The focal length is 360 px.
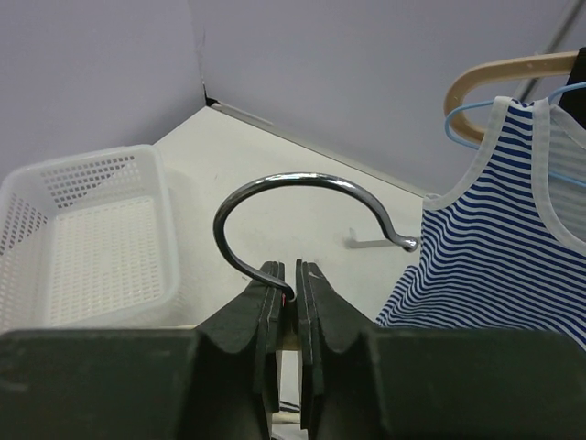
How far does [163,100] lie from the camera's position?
85.6cm

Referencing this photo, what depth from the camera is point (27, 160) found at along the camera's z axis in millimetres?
641

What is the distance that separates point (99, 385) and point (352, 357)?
0.088 ft

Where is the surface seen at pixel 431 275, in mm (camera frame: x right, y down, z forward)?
(162, 65, 414)

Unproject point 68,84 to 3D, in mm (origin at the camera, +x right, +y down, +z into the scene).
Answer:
(-402, -241, 642)

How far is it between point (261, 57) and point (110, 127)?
358 millimetres

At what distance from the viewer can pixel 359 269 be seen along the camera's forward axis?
633 millimetres

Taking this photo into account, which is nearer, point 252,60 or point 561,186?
point 561,186

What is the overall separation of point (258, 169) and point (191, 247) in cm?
23.9

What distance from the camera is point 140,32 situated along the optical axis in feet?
2.372

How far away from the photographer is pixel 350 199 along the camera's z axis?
0.741 metres

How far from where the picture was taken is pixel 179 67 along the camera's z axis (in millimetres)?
854

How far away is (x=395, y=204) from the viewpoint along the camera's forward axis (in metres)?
0.733

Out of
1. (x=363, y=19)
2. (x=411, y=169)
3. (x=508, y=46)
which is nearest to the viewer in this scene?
(x=508, y=46)

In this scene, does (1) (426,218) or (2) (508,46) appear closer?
(1) (426,218)

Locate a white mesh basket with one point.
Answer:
(101, 238)

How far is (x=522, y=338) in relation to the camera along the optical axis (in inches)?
1.29

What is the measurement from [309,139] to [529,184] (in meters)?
0.594
